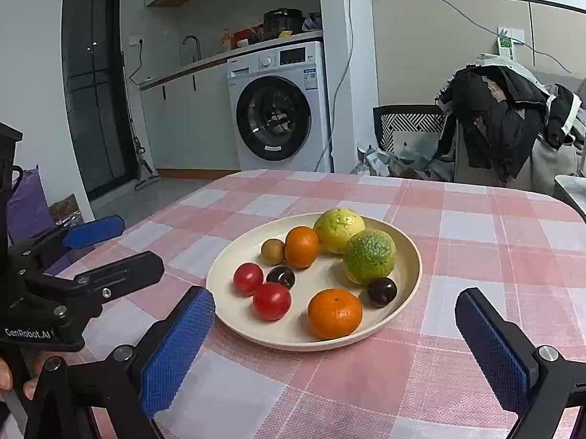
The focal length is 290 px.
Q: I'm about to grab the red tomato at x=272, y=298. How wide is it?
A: 3.1 cm
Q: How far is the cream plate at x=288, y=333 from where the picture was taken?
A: 21.4 cm
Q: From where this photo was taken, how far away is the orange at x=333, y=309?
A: 19.7 cm
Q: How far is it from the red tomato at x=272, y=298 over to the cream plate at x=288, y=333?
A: 3.1 cm
